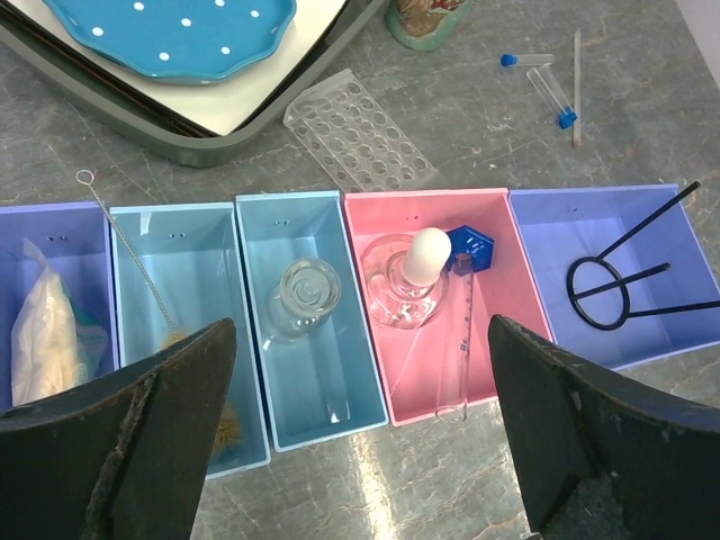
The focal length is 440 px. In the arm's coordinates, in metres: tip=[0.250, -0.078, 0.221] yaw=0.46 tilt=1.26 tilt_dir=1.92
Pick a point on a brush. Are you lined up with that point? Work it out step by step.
Brush: pixel (228, 435)
Spot straight below the gripper: (279, 389)
Offset right in the image ≈ -0.035 m
Offset up in the image ≈ -0.034 m
Image right, in the arm's axes = (cos(yaw), sin(yaw)) = (cos(0.46), sin(0.46)) = (0.896, 0.444)
Image up, in the arm's axes = (-sin(yaw), cos(yaw)) = (-0.444, 0.896)
Move = offset right · image right + offset up · image up = -0.035 · (0.896, 0.444) + (-0.034) · (-0.444, 0.896) = (-0.016, -0.046) m
New position = tip + move = (0.250, -0.078) + (-0.016, -0.046) = (0.234, -0.124) m
Length of the move = √((-0.016)² + (-0.046)²) = 0.049 m
Lined up (within 0.02 m)? 0.049 ≥ 0.02, so no
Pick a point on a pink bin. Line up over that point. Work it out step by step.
Pink bin: pixel (408, 353)
Spot straight below the gripper: (279, 389)
Offset right in the image ≈ 0.109 m
Offset up in the image ≈ 0.032 m
Image right, in the arm's axes = (cos(yaw), sin(yaw)) = (cos(0.46), sin(0.46)) = (0.896, 0.444)
Image up, in the arm's axes = (-sin(yaw), cos(yaw)) = (-0.444, 0.896)
Move = offset right · image right + offset up · image up = 0.109 · (0.896, 0.444) + 0.032 · (-0.444, 0.896) = (0.083, 0.077) m
New position = tip + move = (0.250, -0.078) + (0.083, 0.077) = (0.333, -0.001) m
Length of the move = √(0.083² + 0.077²) = 0.113 m
Lined up before the move (within 0.02 m)? 0.113 ≥ 0.02, so no
